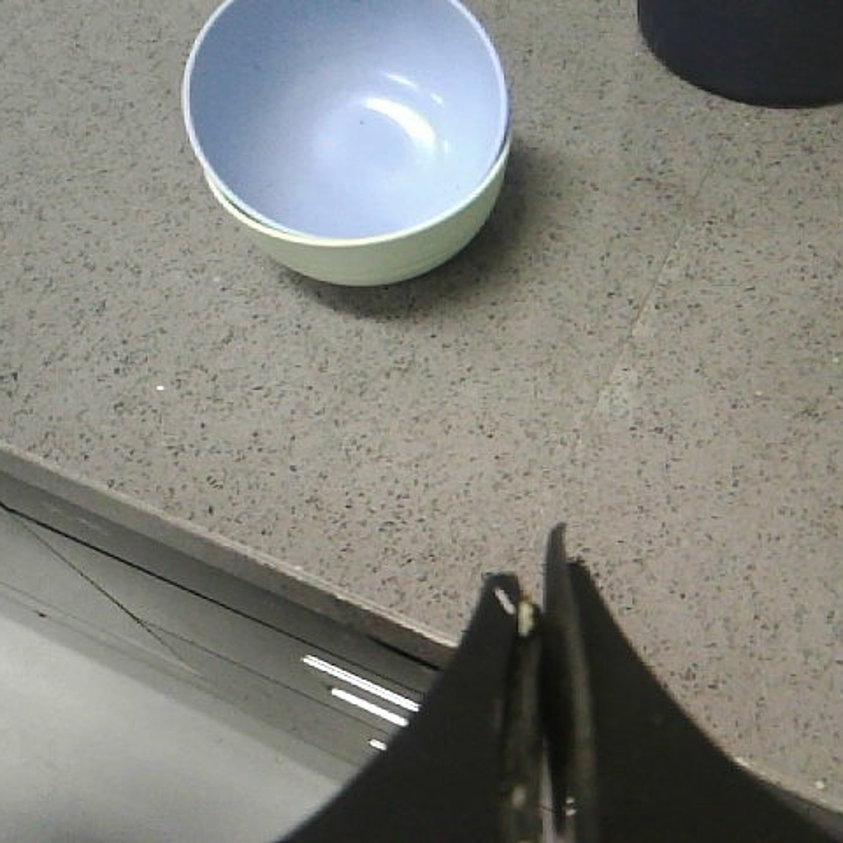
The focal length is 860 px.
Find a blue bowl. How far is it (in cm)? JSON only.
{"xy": [346, 118], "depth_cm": 40.9}
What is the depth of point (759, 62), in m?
0.443
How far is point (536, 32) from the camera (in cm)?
51.0
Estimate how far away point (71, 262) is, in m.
0.417
